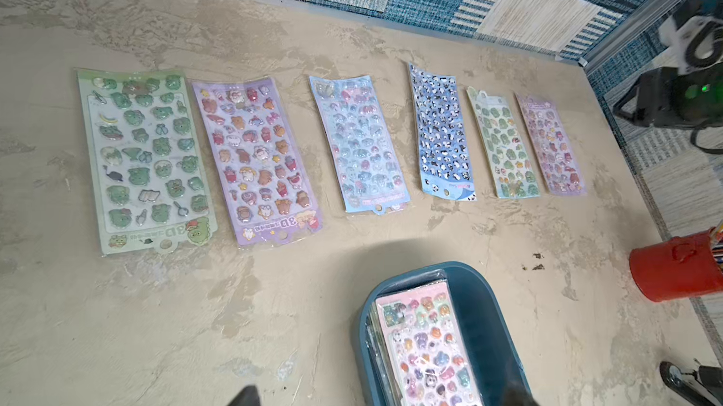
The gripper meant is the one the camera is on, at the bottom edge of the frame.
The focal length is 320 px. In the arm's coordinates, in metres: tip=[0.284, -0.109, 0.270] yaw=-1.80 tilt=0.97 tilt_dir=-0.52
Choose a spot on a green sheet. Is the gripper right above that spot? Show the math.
Green sheet: at (149, 158)
Going straight down, the gripper lands at: (281, 384)
Gap right in the image ≈ -0.155 m
Gap up in the image ≈ 0.195 m
Image right, in the arm's axes = (cos(yaw), sin(yaw)) = (cos(-1.80), sin(-1.80)) = (-0.227, -0.974)
Image up, in the arm's axes = (-sin(yaw), cos(yaw)) = (0.974, -0.227)
Move = gap right · image right + gap up · image up = -0.155 · (-0.227, -0.974) + 0.195 · (0.974, -0.227) = (0.225, 0.107) m
Goal = tip + move = (0.284, -0.109) + (0.225, 0.107) = (0.509, -0.002) m
Distance to move = √(0.225² + 0.107²) = 0.249 m
Lined up (within 0.02 m)? 0.249 ≥ 0.02, so no
